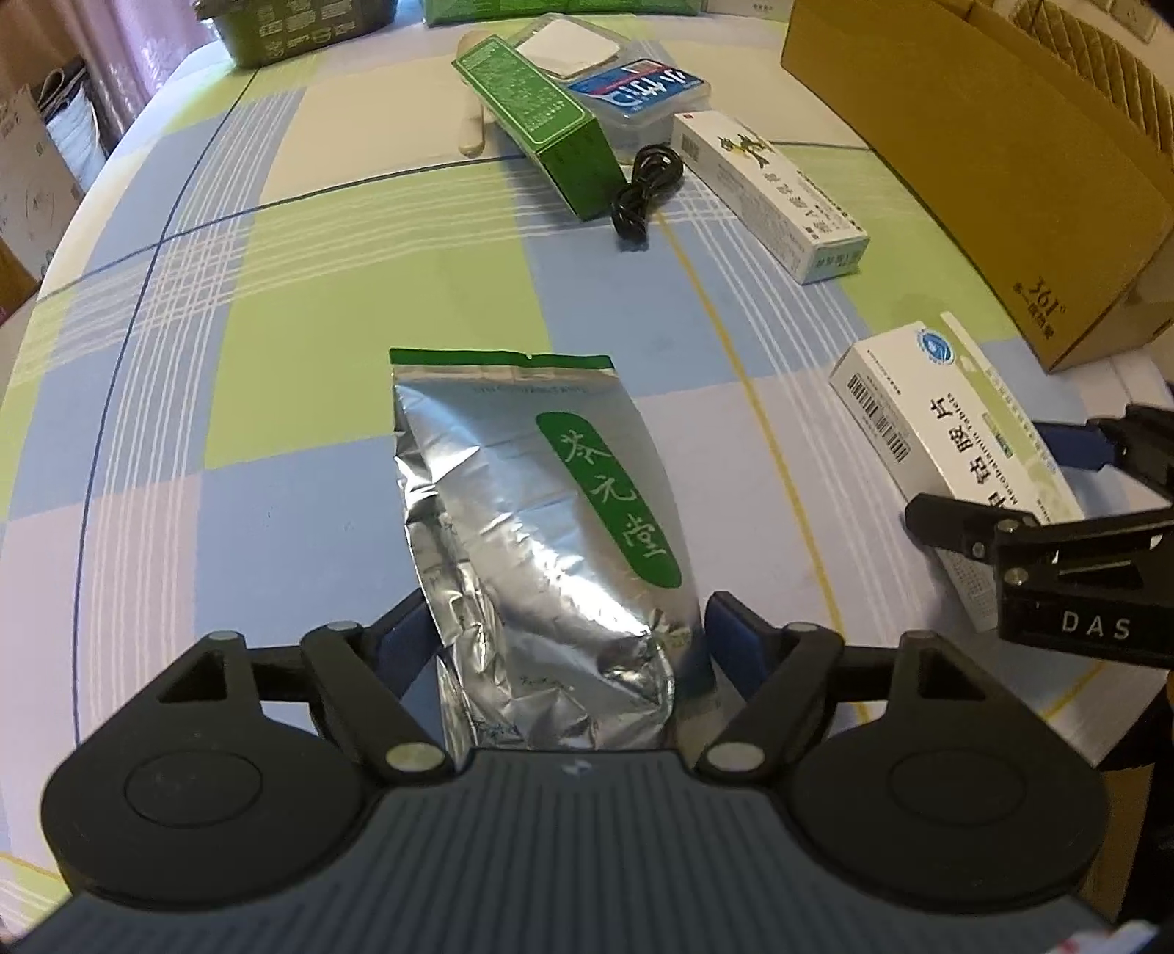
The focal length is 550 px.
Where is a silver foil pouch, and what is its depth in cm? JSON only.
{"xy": [540, 514], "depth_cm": 12.9}
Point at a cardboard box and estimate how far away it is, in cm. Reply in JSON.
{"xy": [789, 213], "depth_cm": 21.7}
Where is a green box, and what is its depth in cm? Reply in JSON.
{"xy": [532, 107], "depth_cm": 20.3}
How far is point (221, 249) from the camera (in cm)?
23.8
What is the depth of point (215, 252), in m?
0.237
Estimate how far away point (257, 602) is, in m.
0.161
